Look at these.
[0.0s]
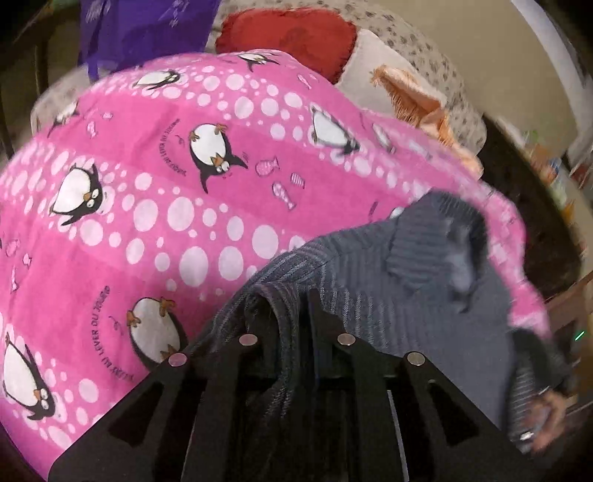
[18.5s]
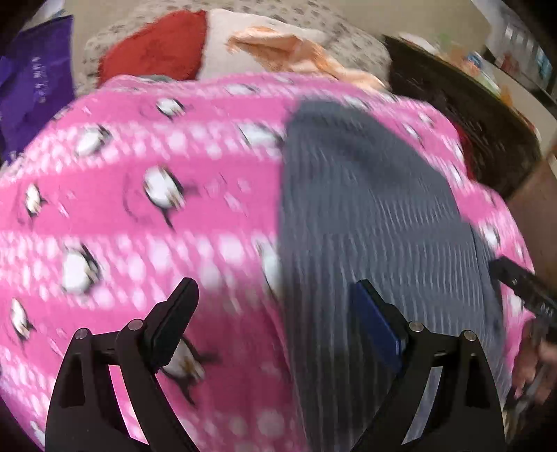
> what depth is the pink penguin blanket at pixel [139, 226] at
About 6.4 in.
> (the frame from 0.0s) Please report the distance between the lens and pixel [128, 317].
It's about 3.8 in away.
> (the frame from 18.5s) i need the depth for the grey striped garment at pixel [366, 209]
The depth is 6.8 in.
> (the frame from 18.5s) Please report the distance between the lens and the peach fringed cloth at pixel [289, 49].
Maybe 16.9 in.
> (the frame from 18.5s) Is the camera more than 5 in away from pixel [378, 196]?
yes
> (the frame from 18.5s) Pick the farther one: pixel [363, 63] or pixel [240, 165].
Pixel [363, 63] lies farther out.
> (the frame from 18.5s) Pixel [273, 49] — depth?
The depth is 17.6 in.
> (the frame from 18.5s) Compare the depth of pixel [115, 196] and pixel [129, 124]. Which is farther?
pixel [129, 124]
